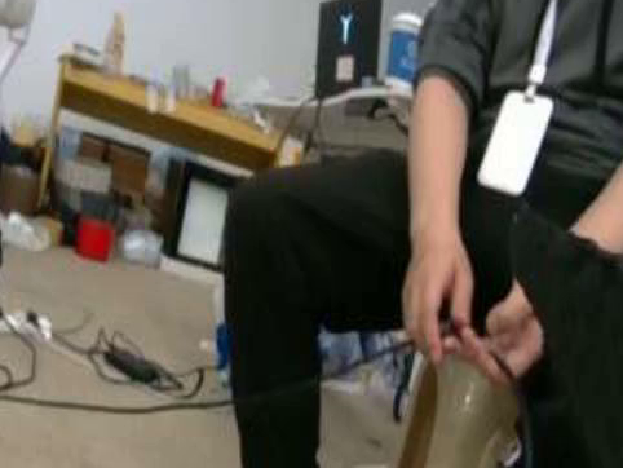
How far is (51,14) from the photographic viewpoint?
4.100 m

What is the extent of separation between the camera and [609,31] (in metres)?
0.846

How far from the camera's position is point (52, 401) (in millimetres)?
1458

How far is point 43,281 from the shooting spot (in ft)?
7.868

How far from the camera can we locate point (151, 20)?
4377 mm

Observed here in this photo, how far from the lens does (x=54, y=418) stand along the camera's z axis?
1382mm

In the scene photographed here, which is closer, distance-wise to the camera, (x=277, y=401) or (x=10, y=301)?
(x=277, y=401)

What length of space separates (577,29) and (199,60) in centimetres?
393.1

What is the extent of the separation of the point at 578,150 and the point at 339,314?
33.8cm

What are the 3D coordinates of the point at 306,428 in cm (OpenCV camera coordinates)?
(-1.0, 19.5, 84.7)

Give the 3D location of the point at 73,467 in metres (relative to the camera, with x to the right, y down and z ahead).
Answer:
(-0.486, 0.357, 1.215)

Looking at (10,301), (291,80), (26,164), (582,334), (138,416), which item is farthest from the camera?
(291,80)

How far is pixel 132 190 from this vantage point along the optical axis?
13.423 feet

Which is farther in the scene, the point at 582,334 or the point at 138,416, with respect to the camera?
the point at 138,416

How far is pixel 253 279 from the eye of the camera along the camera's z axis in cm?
81.7

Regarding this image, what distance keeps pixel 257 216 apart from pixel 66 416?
2.784ft

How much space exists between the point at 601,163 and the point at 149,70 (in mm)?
3961

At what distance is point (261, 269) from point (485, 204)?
1.027 feet

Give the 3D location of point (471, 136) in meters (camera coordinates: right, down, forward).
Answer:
(0.224, -0.106, 0.961)

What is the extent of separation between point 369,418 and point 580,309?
2.199 m

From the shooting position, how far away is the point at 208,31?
4.553 m

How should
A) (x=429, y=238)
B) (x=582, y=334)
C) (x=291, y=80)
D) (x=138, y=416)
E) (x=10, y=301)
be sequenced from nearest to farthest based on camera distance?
1. (x=582, y=334)
2. (x=429, y=238)
3. (x=138, y=416)
4. (x=10, y=301)
5. (x=291, y=80)

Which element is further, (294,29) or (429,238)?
(294,29)
